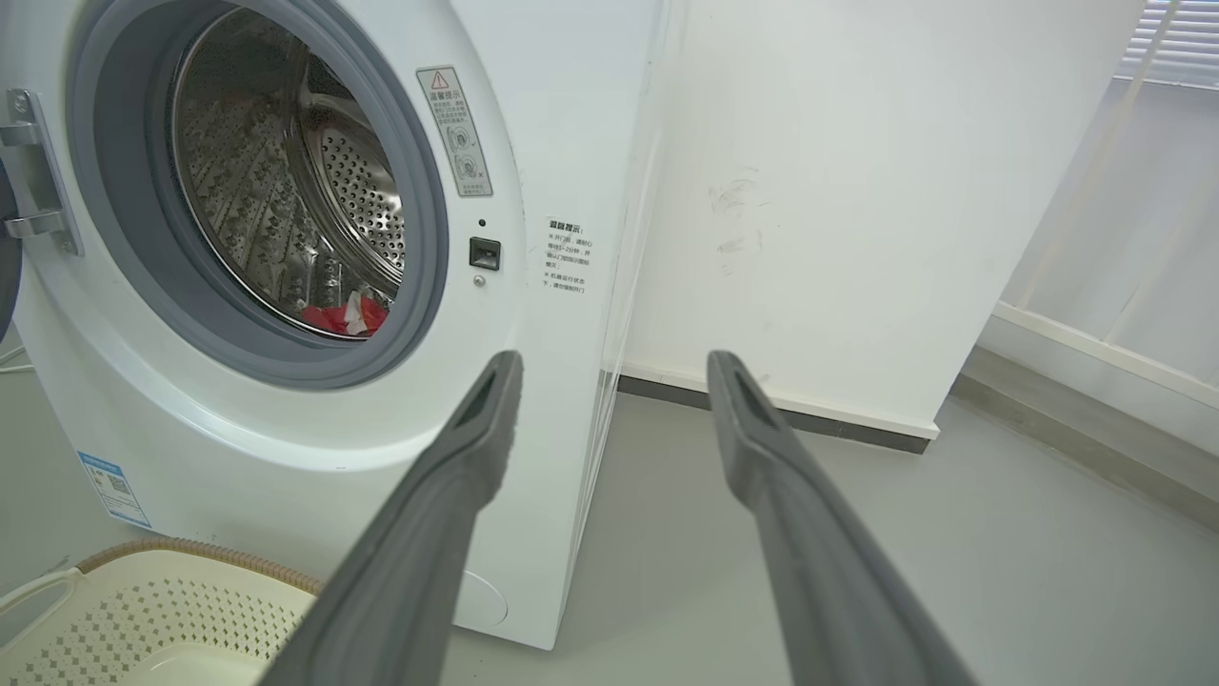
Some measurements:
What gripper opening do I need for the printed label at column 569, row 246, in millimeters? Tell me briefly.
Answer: Best guess: 33 millimeters.
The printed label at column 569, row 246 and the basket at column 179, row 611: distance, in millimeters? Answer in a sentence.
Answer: The distance is about 576 millimeters.
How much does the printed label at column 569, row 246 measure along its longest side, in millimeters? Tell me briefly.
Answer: around 47 millimeters
